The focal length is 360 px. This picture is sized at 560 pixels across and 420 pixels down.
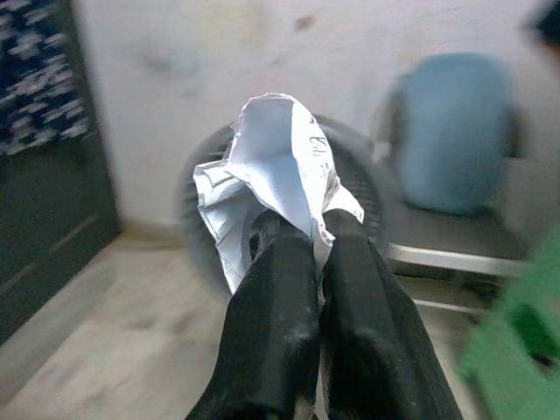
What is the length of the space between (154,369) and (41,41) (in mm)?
921

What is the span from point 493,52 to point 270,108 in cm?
111.0

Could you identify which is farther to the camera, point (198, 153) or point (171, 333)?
point (171, 333)

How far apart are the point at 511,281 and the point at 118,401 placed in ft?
3.384

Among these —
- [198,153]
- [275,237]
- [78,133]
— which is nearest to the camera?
[275,237]

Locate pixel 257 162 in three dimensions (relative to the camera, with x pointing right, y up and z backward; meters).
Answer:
(-0.006, 0.012, -0.093)

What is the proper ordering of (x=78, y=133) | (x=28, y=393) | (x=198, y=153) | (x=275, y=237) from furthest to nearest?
1. (x=78, y=133)
2. (x=28, y=393)
3. (x=198, y=153)
4. (x=275, y=237)

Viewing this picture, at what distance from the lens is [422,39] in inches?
38.54

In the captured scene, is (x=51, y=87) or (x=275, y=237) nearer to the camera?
(x=275, y=237)

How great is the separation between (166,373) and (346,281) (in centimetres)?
102.6

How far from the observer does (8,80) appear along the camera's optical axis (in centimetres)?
90.0

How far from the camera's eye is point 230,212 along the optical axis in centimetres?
11.1

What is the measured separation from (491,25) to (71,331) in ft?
4.739

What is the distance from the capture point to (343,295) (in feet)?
0.204

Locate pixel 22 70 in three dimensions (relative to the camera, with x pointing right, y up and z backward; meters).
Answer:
(-0.672, 0.354, -0.919)

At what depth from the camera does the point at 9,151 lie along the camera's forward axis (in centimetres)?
90.5

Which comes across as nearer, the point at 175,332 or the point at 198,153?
the point at 198,153

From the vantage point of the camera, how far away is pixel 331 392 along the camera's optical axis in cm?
6.5

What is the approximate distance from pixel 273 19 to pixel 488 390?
1.128 m

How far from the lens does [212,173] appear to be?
11.3 cm

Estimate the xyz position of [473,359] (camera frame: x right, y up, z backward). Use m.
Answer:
(0.499, -0.395, -0.912)

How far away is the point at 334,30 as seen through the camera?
1010 mm

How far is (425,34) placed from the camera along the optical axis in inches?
38.26
